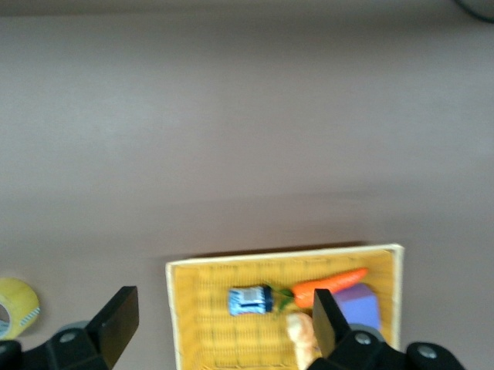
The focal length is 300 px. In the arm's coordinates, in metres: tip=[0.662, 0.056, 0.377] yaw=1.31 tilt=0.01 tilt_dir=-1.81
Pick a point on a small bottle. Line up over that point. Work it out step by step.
Small bottle: pixel (255, 300)
Going straight down, the gripper lands at: (243, 195)
Offset right in the image ≈ 0.020 m
Offset up in the image ≈ -0.178 m
Image right, in the arm's axes = (cos(yaw), sin(yaw)) = (cos(1.31), sin(1.31)) = (0.258, 0.966)
Image up, in the arm's axes = (-sin(yaw), cos(yaw)) = (-0.966, 0.258)
Move = offset right · image right + offset up · image up = 0.020 · (0.258, 0.966) + (-0.178) · (-0.966, 0.258) = (0.177, -0.027) m
New position = tip + move = (0.662, 0.056) + (0.177, -0.027) = (0.839, 0.029) m
Distance to move = √(0.177² + (-0.027)²) = 0.179 m
Lined up before the move (within 0.02 m)? 0.179 ≥ 0.02, so no
